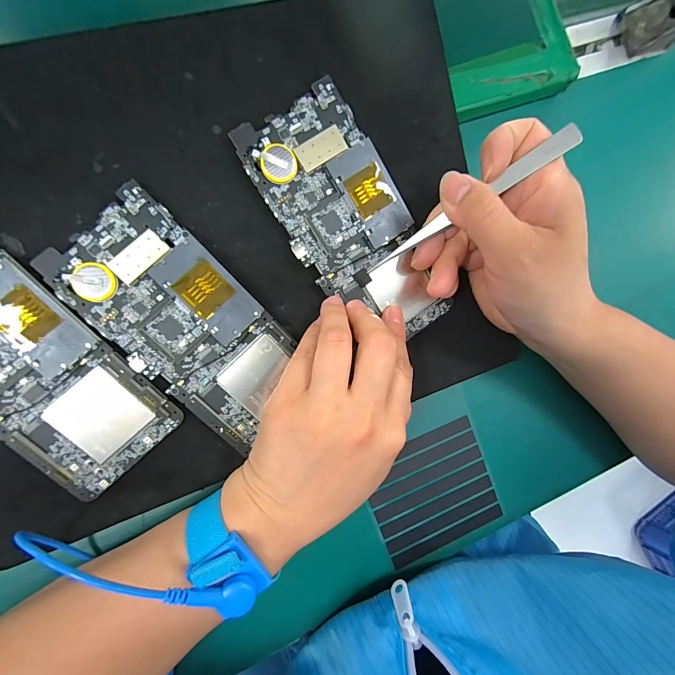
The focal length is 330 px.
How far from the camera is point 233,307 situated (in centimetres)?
19.7

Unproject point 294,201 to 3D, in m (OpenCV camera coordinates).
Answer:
(-0.025, -0.080, 0.203)

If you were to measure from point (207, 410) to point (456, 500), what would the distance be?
188mm

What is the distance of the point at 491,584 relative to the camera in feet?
0.645

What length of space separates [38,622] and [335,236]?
243 millimetres

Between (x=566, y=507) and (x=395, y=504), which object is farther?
(x=566, y=507)

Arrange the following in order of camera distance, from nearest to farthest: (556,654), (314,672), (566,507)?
1. (556,654)
2. (314,672)
3. (566,507)

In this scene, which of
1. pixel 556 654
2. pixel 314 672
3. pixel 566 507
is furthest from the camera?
pixel 566 507

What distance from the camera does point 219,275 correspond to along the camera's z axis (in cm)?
19.6

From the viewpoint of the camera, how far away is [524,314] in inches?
7.01

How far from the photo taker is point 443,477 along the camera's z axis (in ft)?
0.782

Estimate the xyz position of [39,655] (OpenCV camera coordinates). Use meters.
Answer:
(-0.129, 0.139, 0.141)

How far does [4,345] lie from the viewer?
181 mm

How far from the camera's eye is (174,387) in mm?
196

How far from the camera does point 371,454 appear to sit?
0.162 m

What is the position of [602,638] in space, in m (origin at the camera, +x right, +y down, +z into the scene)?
(0.138, 0.157, 0.156)

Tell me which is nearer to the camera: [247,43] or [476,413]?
[247,43]

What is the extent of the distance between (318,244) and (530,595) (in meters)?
0.250

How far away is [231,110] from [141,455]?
20.5cm

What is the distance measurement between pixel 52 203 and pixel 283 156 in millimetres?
125

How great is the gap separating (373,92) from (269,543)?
0.877 feet

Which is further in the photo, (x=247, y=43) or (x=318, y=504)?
(x=247, y=43)

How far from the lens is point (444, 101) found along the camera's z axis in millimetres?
223
